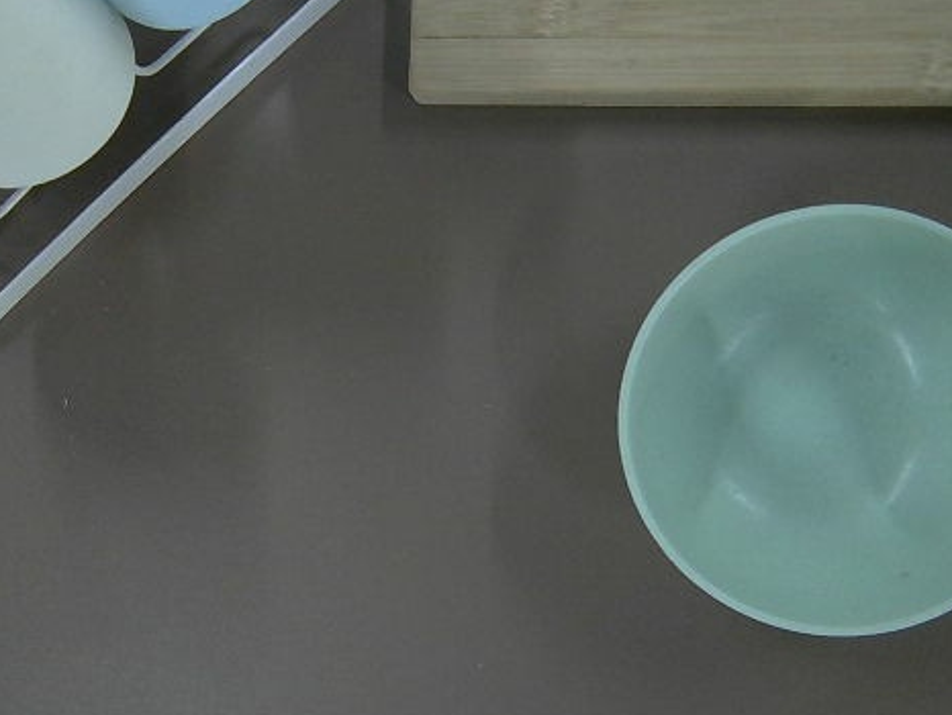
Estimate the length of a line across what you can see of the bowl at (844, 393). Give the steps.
Actual size ≈ 13.7 cm
Edge pixels: (844, 205), (844, 634)
Size in pixels = 634 − 205 = 429 px
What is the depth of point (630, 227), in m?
0.362
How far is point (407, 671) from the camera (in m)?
0.383
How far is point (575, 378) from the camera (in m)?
0.368
